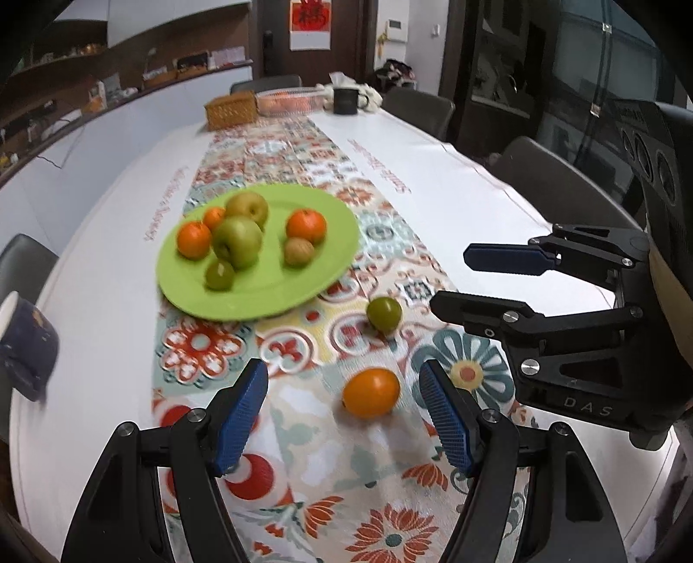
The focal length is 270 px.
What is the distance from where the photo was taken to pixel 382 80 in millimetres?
1594

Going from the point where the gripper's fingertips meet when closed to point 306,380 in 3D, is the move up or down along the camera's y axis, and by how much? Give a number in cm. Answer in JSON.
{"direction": "down", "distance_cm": 2.7}

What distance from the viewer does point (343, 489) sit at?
136 millimetres

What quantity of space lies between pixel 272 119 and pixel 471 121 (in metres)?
1.644

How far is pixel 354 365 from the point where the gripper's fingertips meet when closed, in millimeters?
66

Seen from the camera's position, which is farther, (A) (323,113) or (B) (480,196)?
(A) (323,113)

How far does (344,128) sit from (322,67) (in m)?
1.813

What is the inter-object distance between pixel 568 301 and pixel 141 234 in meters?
0.589

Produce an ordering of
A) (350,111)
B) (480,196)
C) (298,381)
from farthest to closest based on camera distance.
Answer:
(350,111), (480,196), (298,381)

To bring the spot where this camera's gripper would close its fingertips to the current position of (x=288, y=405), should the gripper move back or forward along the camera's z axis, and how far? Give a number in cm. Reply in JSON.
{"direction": "forward", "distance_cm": 4.1}

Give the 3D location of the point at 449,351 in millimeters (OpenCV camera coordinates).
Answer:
(86, 47, 202)

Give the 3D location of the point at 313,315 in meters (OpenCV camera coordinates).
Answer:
(-0.025, 0.017, 0.222)

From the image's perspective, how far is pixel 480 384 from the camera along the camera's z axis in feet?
0.601

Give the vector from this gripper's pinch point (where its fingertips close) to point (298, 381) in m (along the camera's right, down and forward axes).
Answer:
(-0.032, 0.028, 0.054)

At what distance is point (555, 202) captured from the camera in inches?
14.41

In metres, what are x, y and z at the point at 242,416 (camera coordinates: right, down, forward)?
(-0.037, 0.044, 0.085)

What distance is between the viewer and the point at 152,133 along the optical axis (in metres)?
1.233

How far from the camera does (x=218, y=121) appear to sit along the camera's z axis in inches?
24.93

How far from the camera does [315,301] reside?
0.232 metres

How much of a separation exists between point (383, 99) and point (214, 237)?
0.955m

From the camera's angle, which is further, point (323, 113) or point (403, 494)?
point (323, 113)

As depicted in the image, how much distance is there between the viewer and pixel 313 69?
1.640m

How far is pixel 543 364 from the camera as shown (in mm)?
69

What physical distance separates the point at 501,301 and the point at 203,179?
0.489 m

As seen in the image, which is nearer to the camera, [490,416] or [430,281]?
[490,416]

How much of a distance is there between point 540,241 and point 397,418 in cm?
14.6

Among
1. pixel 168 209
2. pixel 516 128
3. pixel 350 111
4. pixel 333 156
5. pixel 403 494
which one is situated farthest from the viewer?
pixel 516 128
